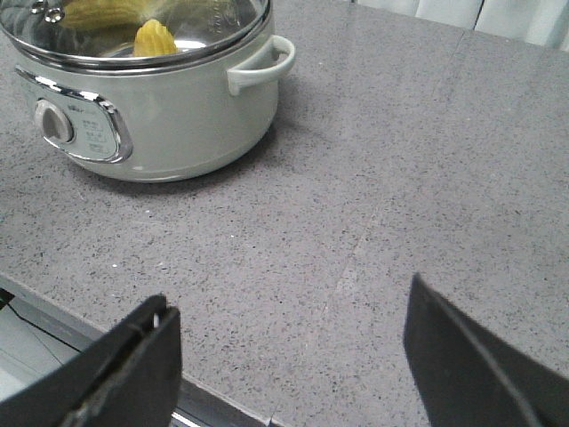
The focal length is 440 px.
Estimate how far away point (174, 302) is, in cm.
35.3
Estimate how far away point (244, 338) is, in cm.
33.4
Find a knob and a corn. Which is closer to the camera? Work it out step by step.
Knob: at (54, 124), depth ~ 36.9 cm
Corn: at (155, 40), depth ~ 45.2 cm
Compare the depths: 36.9 < 45.2
Answer: knob
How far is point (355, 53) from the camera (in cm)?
62.0
